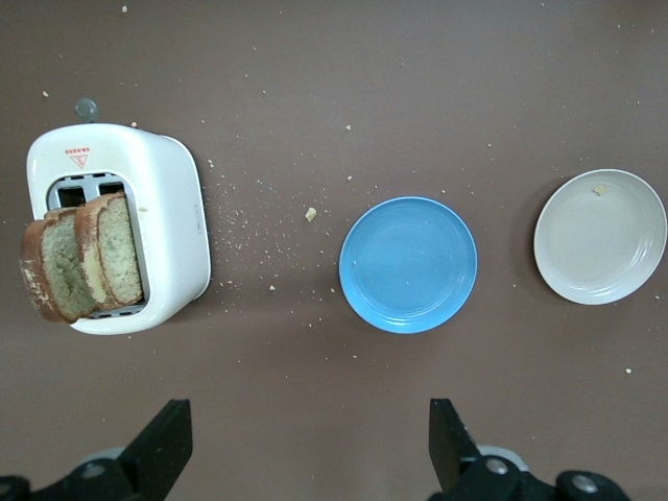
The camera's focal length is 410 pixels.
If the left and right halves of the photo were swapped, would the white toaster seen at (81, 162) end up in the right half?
yes
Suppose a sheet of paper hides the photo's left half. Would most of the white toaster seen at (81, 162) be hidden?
yes
